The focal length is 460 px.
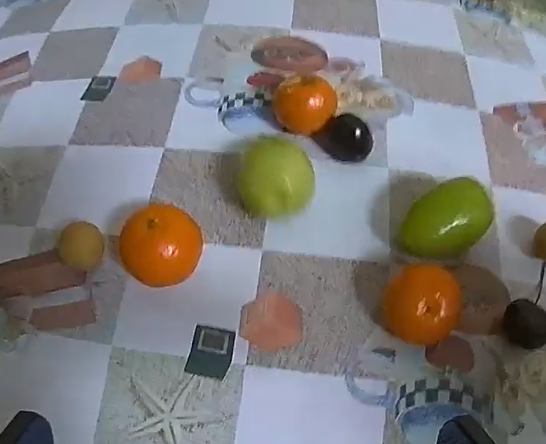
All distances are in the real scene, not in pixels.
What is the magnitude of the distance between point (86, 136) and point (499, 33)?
336 mm

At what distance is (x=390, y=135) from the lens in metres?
0.279

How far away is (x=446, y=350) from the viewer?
0.210 meters

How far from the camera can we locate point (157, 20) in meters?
0.338

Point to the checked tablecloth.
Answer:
[294, 413]

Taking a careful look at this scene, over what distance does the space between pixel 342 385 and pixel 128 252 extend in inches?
4.61

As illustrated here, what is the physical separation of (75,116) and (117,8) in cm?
12.8

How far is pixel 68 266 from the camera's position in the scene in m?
0.222

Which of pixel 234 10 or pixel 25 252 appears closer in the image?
pixel 25 252

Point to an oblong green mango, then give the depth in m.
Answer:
[444, 217], 0.216 m

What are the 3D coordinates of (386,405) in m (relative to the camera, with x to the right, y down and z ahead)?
(0.054, 0.083, 0.197)

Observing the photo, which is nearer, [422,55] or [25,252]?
[25,252]

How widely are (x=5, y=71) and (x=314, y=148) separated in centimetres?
25.9

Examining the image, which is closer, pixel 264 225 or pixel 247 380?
pixel 247 380

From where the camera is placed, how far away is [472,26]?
1.117 feet

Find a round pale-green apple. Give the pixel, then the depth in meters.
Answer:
(276, 176), 0.221 meters

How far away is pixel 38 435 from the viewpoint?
0.087 metres

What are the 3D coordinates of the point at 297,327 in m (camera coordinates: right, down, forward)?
(0.012, 0.050, 0.217)

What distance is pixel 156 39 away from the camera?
1.070ft

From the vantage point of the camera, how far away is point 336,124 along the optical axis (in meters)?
0.254
